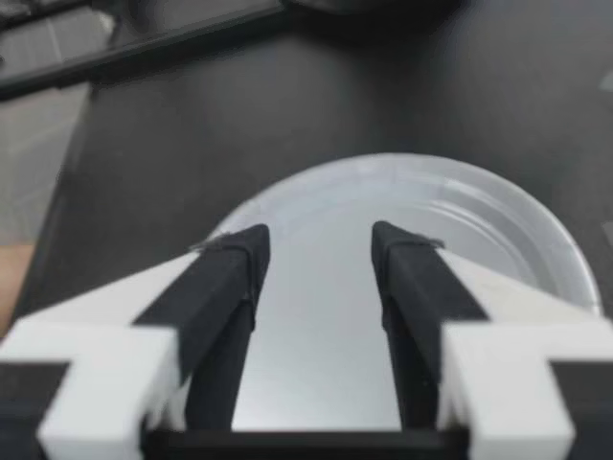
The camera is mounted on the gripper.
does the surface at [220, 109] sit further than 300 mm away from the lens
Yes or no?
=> Yes
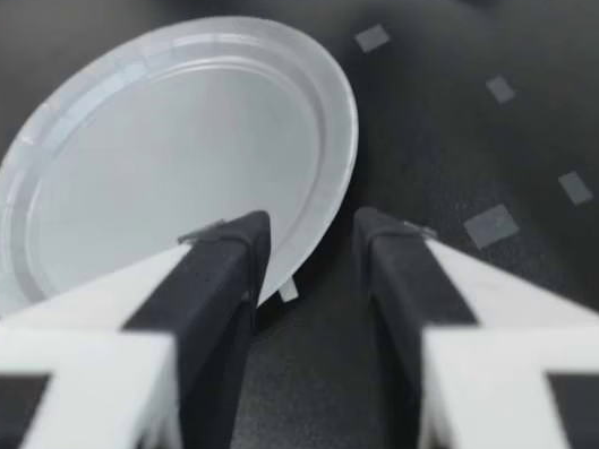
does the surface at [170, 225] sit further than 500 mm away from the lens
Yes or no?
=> No
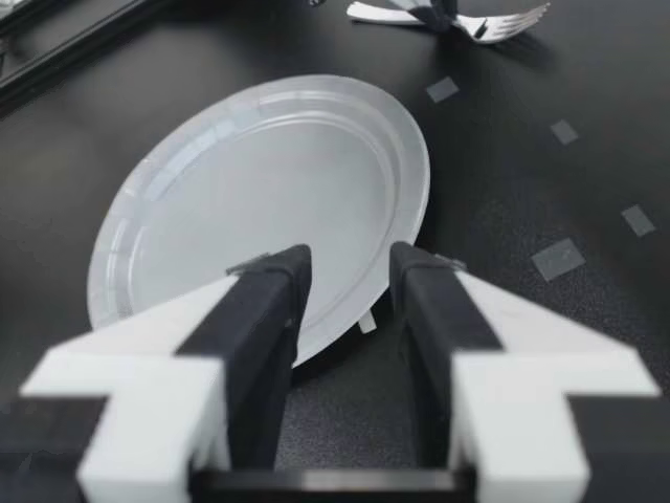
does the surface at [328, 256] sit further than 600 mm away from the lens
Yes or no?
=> No
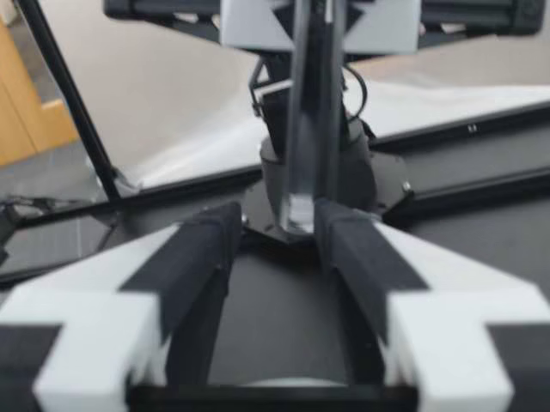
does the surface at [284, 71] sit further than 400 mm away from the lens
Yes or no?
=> Yes
